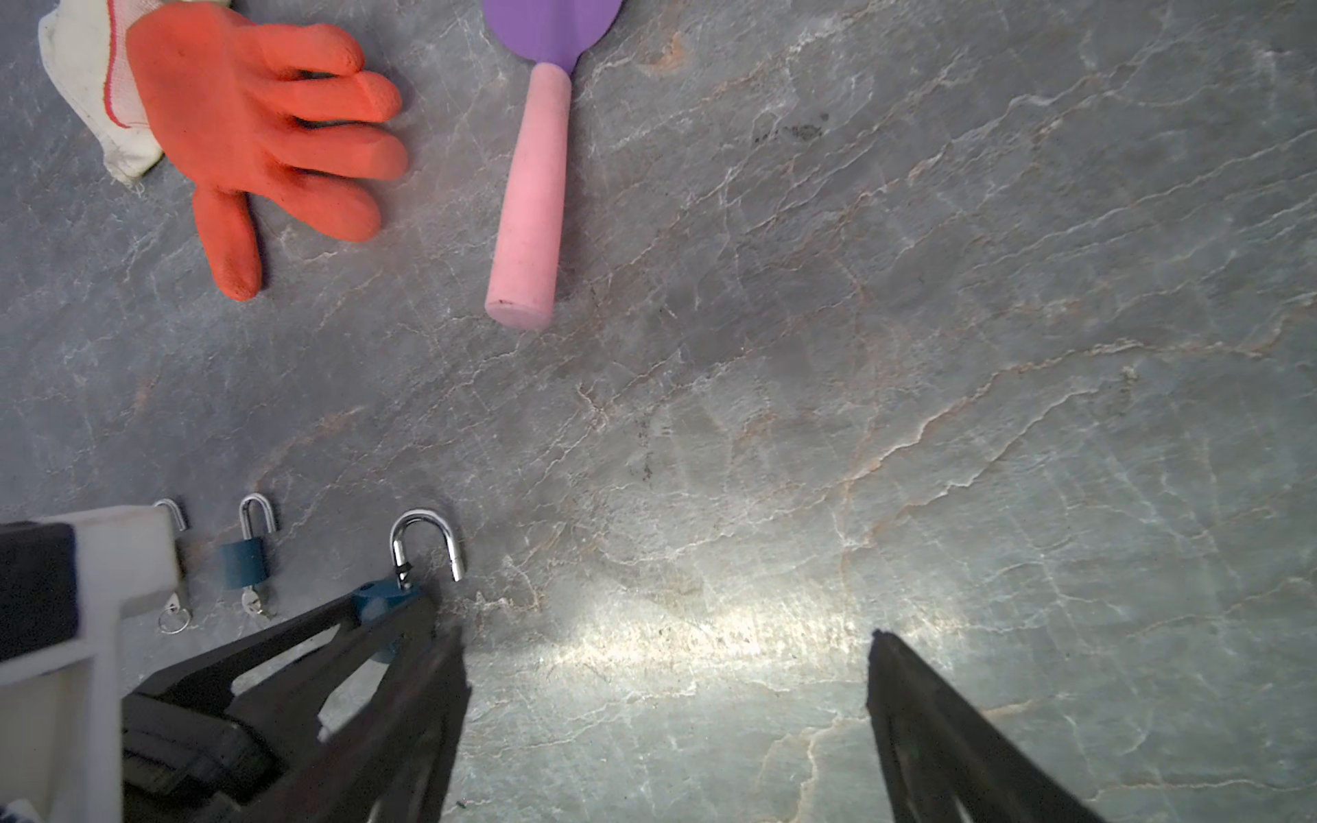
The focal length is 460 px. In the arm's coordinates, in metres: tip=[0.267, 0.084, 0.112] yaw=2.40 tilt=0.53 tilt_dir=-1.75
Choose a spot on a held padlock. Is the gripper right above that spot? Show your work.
Held padlock: at (381, 599)
Spot straight below the gripper: (734, 520)
Gap right in the picture ≈ -0.167 m
Gap up in the picture ≈ -0.044 m
Picture right, in the arm's axes = (cos(yaw), sin(yaw)) = (cos(2.40), sin(2.40)) = (-0.737, 0.675)
Picture up, in the arm's axes = (-sin(yaw), cos(yaw)) = (-0.675, -0.737)
Move = gap right × picture right + gap up × picture up = -0.167 × (-0.737, 0.675) + (-0.044) × (-0.675, -0.737) = (0.153, -0.080) m
Goal = tip + move = (0.267, 0.084) + (0.153, -0.080) = (0.420, 0.004) m
Distance to move = √(0.153² + (-0.080)²) = 0.173 m
Lined up (within 0.02 m)? 0.173 ≥ 0.02, so no
